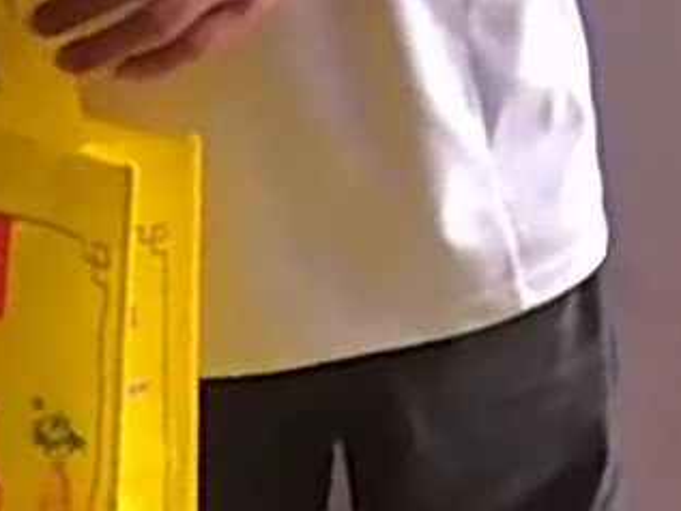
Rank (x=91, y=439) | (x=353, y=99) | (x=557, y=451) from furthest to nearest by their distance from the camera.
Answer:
1. (x=557, y=451)
2. (x=353, y=99)
3. (x=91, y=439)

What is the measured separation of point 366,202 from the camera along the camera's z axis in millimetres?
912

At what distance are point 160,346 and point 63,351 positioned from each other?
0.065m

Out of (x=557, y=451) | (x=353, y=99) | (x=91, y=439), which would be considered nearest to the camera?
(x=91, y=439)

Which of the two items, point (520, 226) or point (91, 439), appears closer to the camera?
point (91, 439)

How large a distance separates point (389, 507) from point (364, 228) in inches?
9.23

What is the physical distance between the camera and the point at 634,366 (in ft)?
4.925

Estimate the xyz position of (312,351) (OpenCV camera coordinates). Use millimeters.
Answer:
(-17, 60, 965)

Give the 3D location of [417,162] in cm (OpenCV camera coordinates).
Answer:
(4.5, -5.5, 90.2)

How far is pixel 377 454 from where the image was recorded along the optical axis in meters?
1.026

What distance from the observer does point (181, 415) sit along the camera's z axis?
2.753ft

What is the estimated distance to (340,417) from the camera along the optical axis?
100.9cm

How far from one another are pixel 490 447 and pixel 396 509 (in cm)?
9.7

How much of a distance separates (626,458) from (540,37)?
0.733 metres

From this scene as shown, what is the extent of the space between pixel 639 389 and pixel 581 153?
592 mm

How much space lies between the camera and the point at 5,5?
74.3 cm

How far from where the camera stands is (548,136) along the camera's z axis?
3.173 feet

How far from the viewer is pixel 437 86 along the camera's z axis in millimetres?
912

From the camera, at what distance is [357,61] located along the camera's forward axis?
33.81 inches

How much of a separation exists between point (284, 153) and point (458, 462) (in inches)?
10.01

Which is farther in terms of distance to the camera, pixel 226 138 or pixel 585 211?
pixel 585 211

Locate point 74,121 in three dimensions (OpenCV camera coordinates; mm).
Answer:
(-132, -66, 760)
